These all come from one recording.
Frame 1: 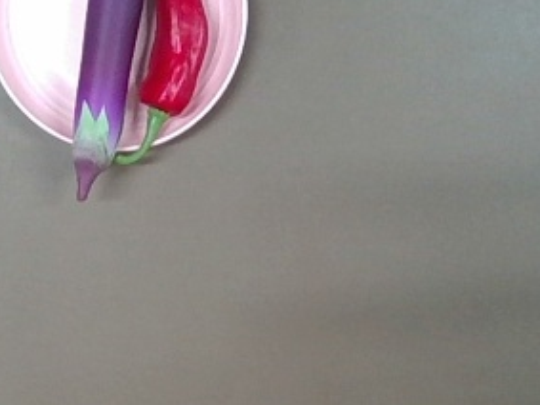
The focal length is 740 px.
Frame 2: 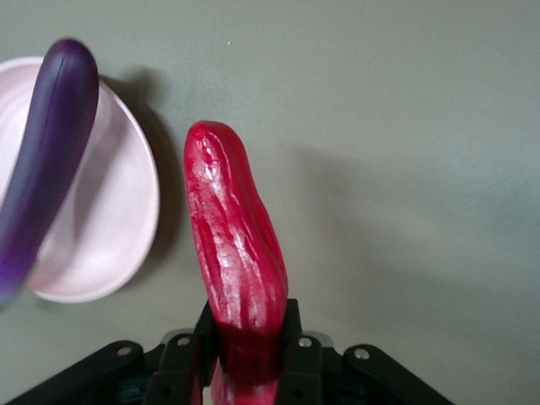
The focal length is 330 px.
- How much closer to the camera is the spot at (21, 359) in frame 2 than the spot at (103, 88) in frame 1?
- 20.9 centimeters
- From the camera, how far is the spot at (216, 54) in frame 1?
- About 58.4 centimeters
